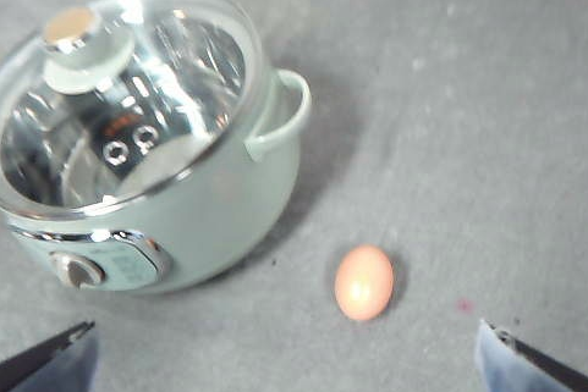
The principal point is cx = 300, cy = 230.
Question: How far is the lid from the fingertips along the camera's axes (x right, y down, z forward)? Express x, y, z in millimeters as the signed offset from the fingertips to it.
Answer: (-174, -136, 357)

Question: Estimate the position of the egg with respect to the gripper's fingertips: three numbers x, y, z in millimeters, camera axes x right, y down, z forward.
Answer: (48, 6, 269)

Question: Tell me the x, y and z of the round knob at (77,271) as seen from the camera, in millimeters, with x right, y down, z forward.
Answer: (-160, 30, 395)

